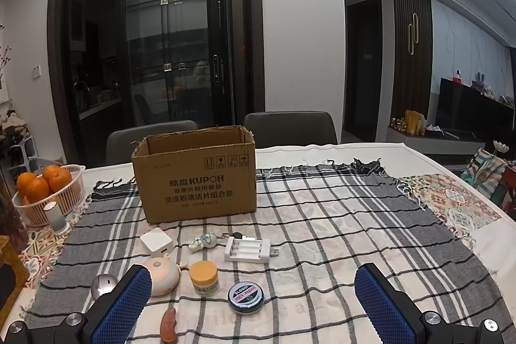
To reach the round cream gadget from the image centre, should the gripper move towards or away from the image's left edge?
towards
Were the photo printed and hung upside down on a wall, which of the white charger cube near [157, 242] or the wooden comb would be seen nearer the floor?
the white charger cube
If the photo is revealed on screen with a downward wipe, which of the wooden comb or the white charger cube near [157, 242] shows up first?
the white charger cube
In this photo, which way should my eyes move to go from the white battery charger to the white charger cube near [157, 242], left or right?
left
